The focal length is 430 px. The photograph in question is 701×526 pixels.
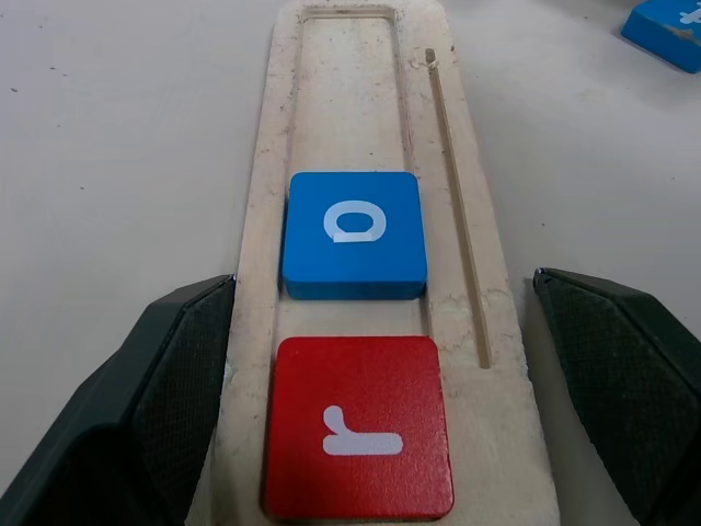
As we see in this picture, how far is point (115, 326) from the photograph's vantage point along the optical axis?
0.096 m

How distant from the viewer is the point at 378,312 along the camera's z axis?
0.095 meters

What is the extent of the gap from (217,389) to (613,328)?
0.073m

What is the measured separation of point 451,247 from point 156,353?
0.068m

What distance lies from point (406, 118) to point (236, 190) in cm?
5.4

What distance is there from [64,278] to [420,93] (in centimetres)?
11.0

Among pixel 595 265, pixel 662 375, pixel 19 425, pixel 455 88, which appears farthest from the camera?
pixel 455 88

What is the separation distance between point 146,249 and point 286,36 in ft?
0.302

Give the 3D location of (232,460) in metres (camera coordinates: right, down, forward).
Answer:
(-0.021, 0.035, 0.076)

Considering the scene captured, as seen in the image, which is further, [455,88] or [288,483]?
[455,88]

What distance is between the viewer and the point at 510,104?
0.133 meters

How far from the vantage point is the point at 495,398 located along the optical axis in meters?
0.084

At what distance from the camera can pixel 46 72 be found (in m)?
0.144

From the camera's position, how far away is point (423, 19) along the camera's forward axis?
155 mm

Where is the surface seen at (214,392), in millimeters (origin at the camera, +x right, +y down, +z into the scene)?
(-27, 25, 83)

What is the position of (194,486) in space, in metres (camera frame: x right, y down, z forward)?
(-0.028, 0.039, 0.075)

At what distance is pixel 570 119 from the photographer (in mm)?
131

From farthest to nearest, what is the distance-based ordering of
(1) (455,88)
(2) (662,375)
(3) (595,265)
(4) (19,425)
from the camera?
(1) (455,88)
(3) (595,265)
(4) (19,425)
(2) (662,375)

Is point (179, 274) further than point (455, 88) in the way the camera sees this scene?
No

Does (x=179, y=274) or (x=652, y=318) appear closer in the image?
(x=652, y=318)

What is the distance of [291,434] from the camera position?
0.074 m

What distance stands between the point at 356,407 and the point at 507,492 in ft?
0.099

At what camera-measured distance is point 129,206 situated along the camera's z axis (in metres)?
0.114
